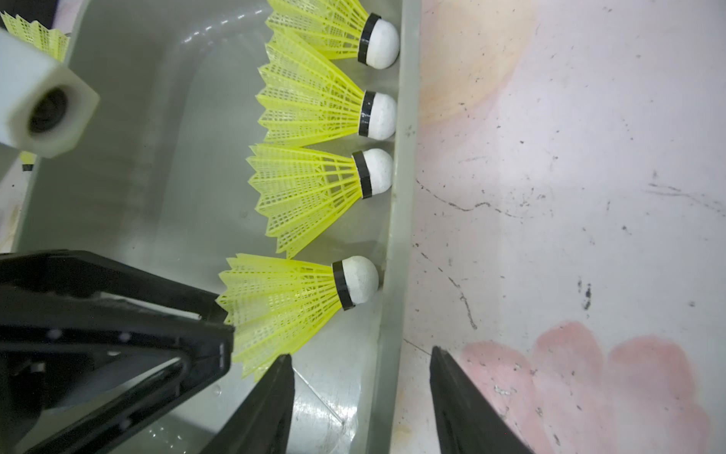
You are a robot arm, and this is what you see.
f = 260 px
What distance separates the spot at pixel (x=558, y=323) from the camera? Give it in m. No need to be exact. ~0.14 metres.
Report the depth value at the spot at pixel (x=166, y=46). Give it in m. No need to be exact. ~0.23 metres.
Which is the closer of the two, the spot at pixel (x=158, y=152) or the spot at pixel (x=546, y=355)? The spot at pixel (x=546, y=355).
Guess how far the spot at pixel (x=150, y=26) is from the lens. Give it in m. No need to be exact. ~0.21 metres.
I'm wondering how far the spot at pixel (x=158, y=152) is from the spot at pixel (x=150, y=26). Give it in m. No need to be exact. ~0.10 metres.
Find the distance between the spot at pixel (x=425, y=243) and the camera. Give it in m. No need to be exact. ~0.16 metres.
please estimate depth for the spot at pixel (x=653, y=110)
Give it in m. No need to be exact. ~0.14 metres.
